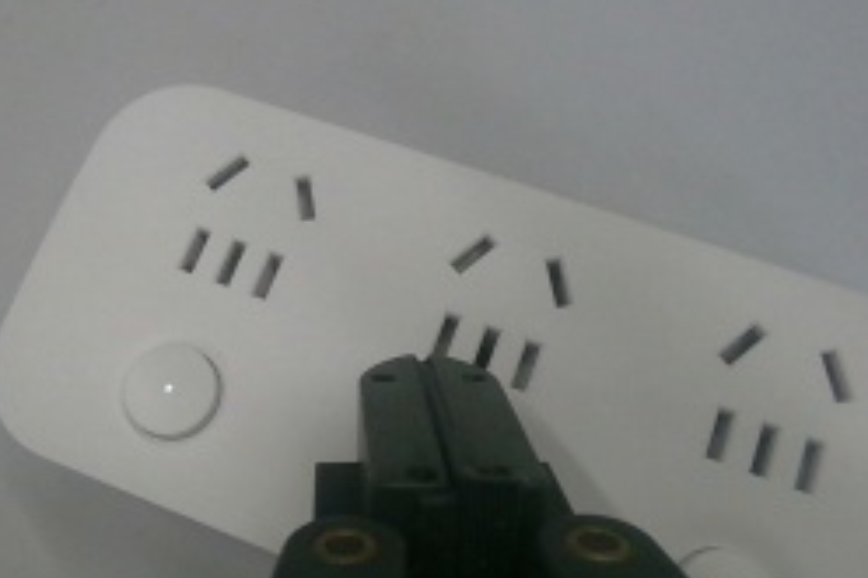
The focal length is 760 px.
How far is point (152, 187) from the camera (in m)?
0.13
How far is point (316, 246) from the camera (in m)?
0.12
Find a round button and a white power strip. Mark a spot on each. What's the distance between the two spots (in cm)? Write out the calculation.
Round button: at (173, 380), depth: about 11.6 cm
White power strip: at (820, 436), depth: about 10.9 cm
Difference in the image plane: about 9.5 cm
Depth difference = 11.6 - 10.9 = 0.7 cm
Distance = sqrt(difference in the image plane^2 + depth difference^2) = sqrt(9.5^2 + 0.7^2) = 9.5 cm
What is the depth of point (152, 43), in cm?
16.9
